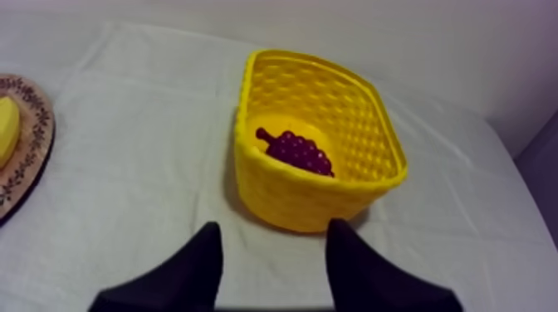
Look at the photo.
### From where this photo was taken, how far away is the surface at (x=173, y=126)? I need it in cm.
40.0

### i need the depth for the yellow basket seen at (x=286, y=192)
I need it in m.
0.284

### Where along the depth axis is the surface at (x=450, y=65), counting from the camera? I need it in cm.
65.5

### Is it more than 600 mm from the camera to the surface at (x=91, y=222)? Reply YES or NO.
NO

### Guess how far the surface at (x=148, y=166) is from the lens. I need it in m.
0.347

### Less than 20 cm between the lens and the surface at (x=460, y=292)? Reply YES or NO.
NO

